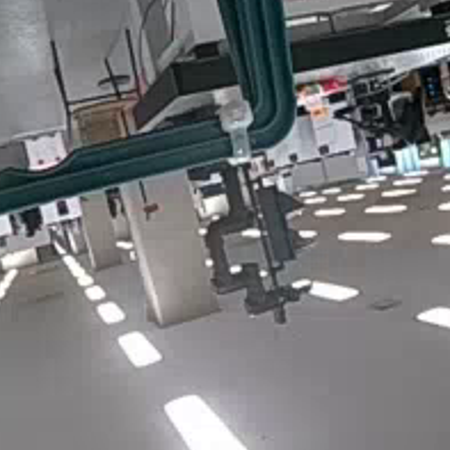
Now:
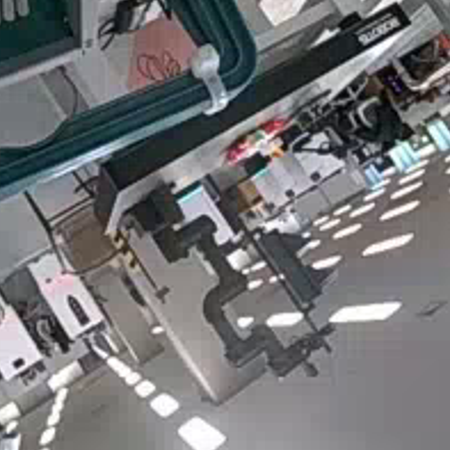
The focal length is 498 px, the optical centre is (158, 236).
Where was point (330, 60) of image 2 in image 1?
[408, 41]
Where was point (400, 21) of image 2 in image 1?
out of view
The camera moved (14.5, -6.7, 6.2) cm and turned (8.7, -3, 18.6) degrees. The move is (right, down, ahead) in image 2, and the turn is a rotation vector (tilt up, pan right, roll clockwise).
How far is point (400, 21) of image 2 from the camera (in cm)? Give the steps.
In image 1: out of view, so can't triangulate
Depth ≈ 169.5 cm
